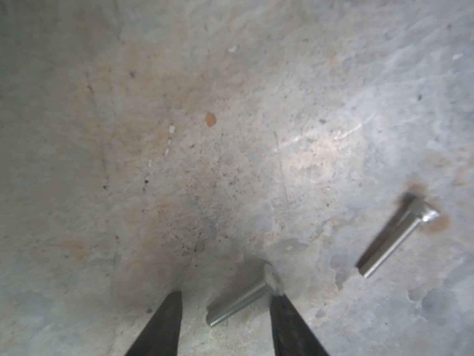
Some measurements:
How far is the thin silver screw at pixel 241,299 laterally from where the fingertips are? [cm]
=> 0.6cm right.
